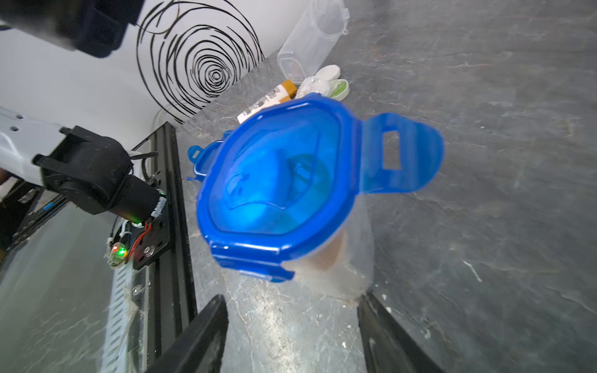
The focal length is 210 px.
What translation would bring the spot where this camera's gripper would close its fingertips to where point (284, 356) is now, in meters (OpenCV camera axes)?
(-0.008, 0.089, 0.088)

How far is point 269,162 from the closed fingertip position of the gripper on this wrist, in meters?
0.063

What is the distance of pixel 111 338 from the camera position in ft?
0.874

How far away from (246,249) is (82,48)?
117mm

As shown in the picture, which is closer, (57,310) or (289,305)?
(289,305)

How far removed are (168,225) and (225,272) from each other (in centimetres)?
14.1

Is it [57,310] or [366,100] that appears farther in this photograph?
[57,310]

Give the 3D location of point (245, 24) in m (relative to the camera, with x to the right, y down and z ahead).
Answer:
(-0.123, -0.392, 0.545)

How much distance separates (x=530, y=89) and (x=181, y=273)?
0.448 meters

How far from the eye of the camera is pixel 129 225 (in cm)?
36.2

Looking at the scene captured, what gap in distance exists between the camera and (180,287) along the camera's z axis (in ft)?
0.879

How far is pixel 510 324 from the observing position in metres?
0.139

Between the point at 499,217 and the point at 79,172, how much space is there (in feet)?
1.482

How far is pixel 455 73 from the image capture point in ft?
0.871

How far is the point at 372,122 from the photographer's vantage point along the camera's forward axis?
83 mm

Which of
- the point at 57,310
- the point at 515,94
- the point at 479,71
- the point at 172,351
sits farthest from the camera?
the point at 57,310

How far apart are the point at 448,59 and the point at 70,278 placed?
704 millimetres

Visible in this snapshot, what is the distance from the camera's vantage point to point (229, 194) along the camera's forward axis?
0.335ft

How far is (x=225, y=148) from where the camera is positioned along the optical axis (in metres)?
0.120

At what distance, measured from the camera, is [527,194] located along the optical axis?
172 mm

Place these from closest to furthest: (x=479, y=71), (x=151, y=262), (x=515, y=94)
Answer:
(x=515, y=94) < (x=479, y=71) < (x=151, y=262)

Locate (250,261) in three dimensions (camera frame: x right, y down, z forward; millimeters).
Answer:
(-17, 28, 84)

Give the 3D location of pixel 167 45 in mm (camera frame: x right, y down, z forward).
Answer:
(-302, -316, 504)

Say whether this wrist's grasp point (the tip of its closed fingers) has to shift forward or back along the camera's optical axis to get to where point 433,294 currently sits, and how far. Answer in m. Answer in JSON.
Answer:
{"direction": "forward", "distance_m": 0.068}

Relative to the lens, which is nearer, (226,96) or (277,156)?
(277,156)

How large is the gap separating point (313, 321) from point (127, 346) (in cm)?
23.7

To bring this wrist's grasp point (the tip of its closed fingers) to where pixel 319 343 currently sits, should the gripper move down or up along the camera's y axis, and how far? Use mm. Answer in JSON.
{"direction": "down", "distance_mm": 75}
